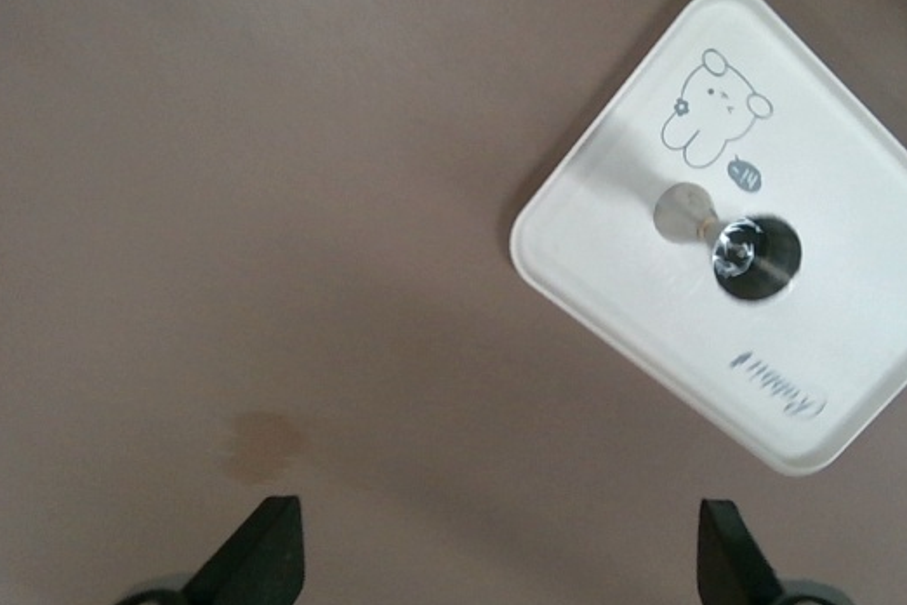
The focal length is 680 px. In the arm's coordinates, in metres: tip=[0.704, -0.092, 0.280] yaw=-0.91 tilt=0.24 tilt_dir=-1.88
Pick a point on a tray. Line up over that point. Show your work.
Tray: pixel (885, 365)
Going straight down, the gripper lands at: (464, 259)
Gap right in the picture: about 0.307 m
Gap up in the picture: about -0.098 m
Picture right, in the arm's axes = (cos(yaw), sin(yaw)) = (cos(-0.91), sin(-0.91)) = (0.614, -0.790)
Picture up, in the arm's axes = (-sin(yaw), cos(yaw)) = (0.790, 0.614)
Move = gap right * picture right + gap up * picture up = 0.307 * (0.614, -0.790) + (-0.098) * (0.790, 0.614) = (0.111, -0.303) m
Target = tip + move = (0.704, -0.092) + (0.111, -0.303) = (0.815, -0.395) m
Distance to move = sqrt(0.111^2 + (-0.303)^2) = 0.323 m
Already lined up (within 0.02 m)? 0.323 >= 0.02, so no
